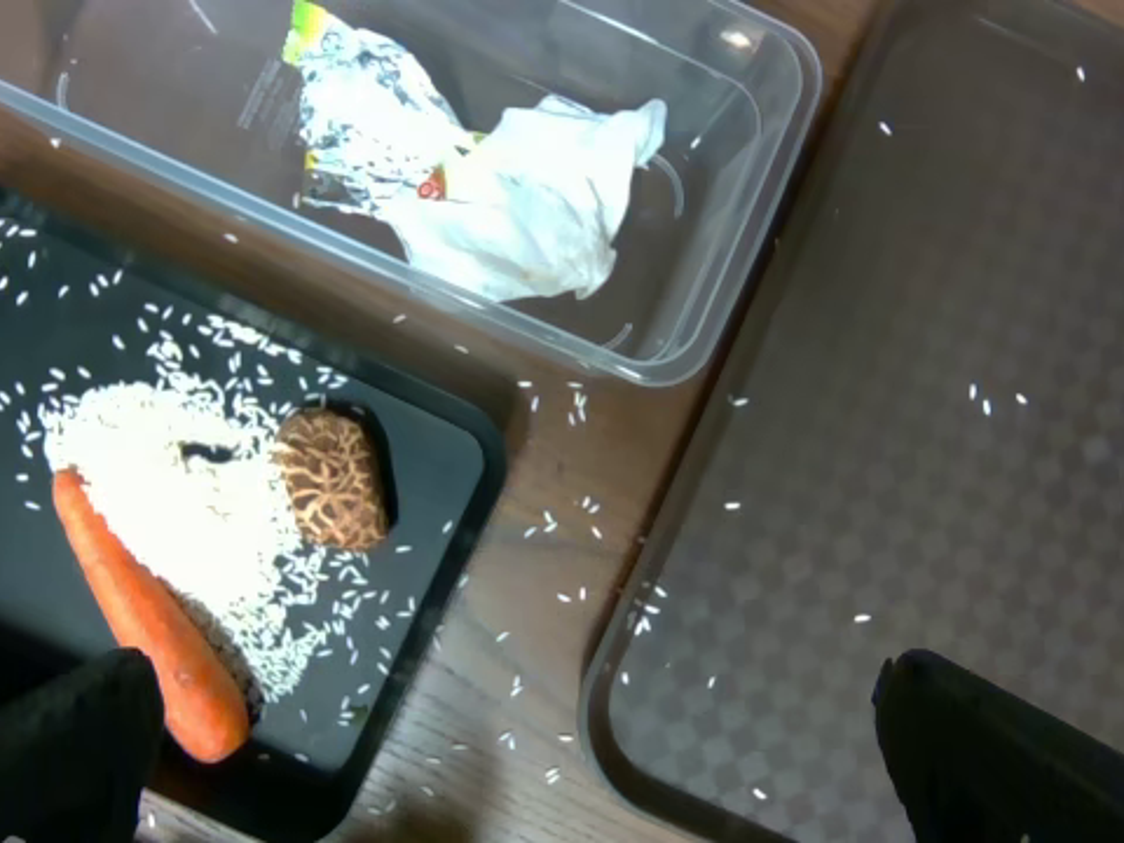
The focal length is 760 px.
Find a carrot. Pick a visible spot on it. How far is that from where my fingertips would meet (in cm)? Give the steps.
Where the fingertips would meet: pixel (518, 691), depth ≈ 9.5 cm
Carrot: pixel (153, 628), depth ≈ 31.0 cm
Ahead = object depth - fingertip depth = 31.0 - 9.5 = 21.5 cm
Right of the fingertips ≈ -15.2 cm
Down from the fingertips ≈ 5.1 cm
Total distance = √(ahead² + right² + down²) = √(21.5² + (-15.2)² + 5.1²) = 26.8 cm
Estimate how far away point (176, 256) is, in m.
0.34
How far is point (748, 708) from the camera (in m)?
0.34
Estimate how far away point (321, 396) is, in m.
0.34
